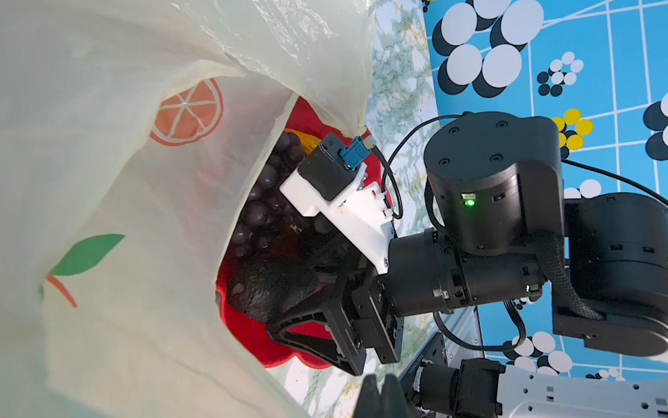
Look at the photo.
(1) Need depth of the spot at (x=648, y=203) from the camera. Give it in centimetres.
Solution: 16.8 centimetres
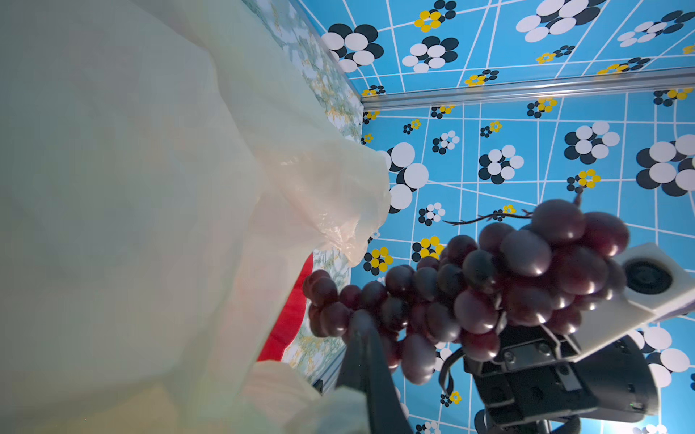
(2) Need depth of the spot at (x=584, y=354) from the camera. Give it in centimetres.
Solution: 16.3 centimetres
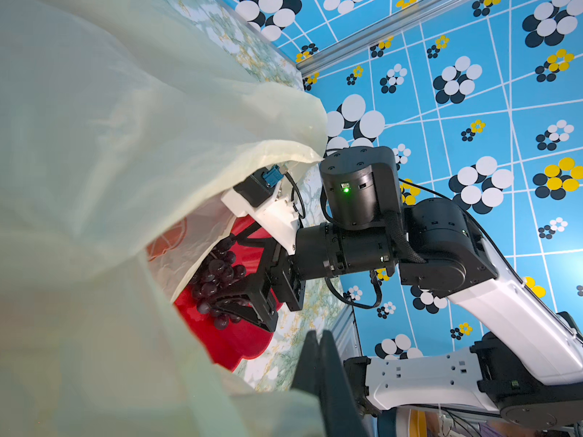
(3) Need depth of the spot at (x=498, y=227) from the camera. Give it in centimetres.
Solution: 58.3 centimetres
